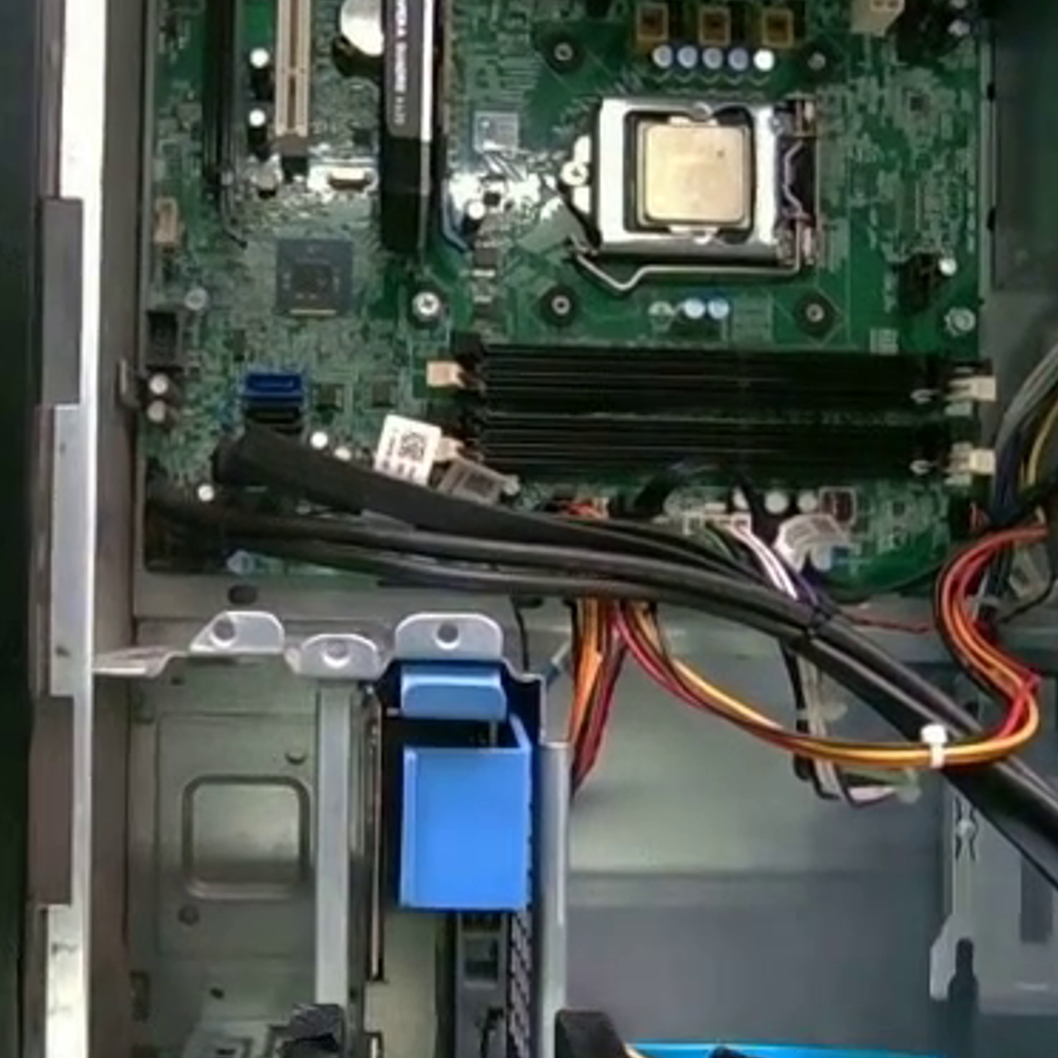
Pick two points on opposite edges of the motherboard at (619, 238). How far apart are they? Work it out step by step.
Physical span ≈ 24.4 cm
Endpoints: (149, 223), (979, 250)
Span in the image = √((979 − 149)² + (250 − 223)²) = 830 px
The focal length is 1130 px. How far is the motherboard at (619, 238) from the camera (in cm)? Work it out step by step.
Distance from the camera = focal length × physical span ÷ span in the image = 1130 × 24.4 ÷ 830 = 33.2 cm
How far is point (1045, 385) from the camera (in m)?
0.320
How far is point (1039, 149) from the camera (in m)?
0.318
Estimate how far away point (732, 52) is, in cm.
32.3
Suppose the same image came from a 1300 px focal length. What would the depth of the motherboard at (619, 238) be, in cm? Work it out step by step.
Distance from the camera = focal length × physical span ÷ span in the image = 1300 × 24.4 ÷ 830 = 38.2 cm
